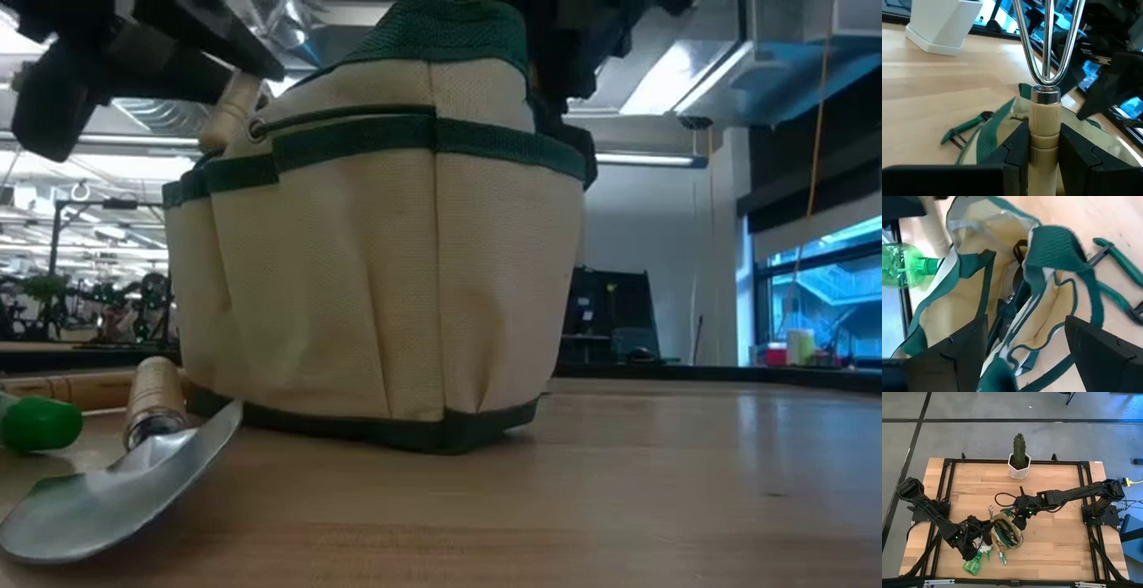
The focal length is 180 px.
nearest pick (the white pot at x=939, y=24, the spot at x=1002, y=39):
The white pot at x=939, y=24.
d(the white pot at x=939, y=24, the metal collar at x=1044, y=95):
14.4 inches.
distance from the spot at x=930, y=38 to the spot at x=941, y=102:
6.3 inches.
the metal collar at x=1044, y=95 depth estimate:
3.3 inches.
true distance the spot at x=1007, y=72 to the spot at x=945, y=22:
8.1 inches.
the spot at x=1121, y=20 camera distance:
6.4 inches.
